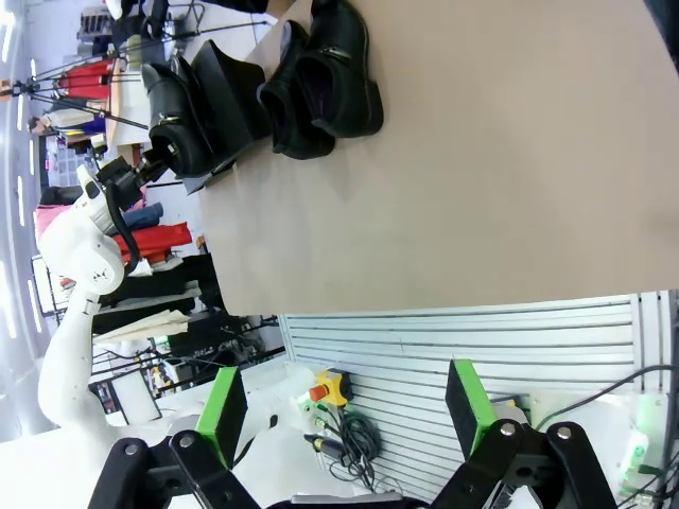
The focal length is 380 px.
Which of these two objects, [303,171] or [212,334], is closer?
[303,171]

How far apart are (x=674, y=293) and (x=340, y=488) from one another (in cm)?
109.4

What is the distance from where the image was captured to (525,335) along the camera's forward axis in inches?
22.36

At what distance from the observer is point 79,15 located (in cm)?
429.9

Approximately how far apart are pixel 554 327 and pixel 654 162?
0.320 m

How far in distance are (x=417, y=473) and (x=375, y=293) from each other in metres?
0.533

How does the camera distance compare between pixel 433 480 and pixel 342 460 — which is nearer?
pixel 433 480

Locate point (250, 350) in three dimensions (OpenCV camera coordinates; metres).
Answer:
(-0.842, 0.810, 3.448)

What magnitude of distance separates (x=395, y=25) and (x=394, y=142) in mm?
173

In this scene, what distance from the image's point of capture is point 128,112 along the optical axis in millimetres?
2904

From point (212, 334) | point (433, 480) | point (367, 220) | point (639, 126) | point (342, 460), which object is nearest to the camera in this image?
point (639, 126)

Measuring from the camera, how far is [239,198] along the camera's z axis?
36.81 inches

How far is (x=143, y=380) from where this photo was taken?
1.142 meters

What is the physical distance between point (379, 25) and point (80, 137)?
5.424 meters

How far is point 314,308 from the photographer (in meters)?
0.772

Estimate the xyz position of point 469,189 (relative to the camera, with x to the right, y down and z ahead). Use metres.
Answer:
(0.156, -0.090, 0.451)

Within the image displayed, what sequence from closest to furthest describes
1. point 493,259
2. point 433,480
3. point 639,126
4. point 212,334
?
point 639,126
point 493,259
point 433,480
point 212,334

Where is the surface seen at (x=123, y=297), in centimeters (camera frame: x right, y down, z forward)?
(-116.0, 18.3, 182.4)

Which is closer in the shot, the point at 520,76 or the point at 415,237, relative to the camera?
the point at 520,76

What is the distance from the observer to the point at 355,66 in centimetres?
48.3

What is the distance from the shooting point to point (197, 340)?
123.19 inches

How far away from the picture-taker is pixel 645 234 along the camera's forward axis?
0.295 metres

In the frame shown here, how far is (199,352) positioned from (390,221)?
11.543 feet
